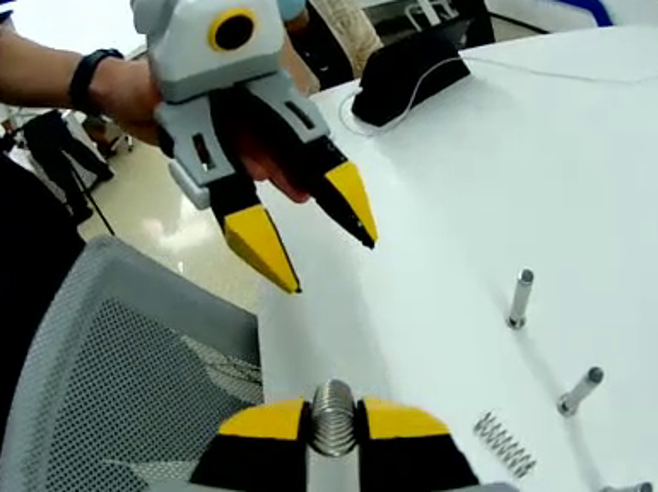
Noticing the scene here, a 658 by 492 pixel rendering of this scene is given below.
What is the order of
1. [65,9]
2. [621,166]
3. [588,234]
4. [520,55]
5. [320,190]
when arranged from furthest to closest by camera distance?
[65,9], [520,55], [621,166], [588,234], [320,190]

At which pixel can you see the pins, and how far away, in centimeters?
[571,402], 17.7 centimeters

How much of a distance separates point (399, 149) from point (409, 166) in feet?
0.144

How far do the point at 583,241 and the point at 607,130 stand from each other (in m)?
0.217

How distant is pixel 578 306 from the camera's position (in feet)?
0.769

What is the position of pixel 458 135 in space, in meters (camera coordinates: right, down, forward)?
(0.169, -0.142, 0.430)

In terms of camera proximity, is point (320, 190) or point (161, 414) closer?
point (320, 190)

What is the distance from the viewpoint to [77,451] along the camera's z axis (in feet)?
0.528

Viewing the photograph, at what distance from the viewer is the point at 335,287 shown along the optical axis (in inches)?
12.85

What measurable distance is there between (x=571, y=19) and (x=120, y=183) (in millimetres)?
4054

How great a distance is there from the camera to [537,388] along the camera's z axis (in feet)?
0.681

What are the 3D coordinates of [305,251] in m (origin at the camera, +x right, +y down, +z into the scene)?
(-0.025, 0.006, 0.369)

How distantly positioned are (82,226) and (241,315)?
116.60 inches

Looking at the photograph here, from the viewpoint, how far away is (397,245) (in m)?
0.338

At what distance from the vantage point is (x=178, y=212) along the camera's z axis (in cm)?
209.6

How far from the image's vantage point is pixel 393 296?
301 mm

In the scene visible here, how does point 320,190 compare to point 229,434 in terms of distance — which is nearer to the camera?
point 229,434

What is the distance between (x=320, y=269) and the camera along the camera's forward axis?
0.347 metres
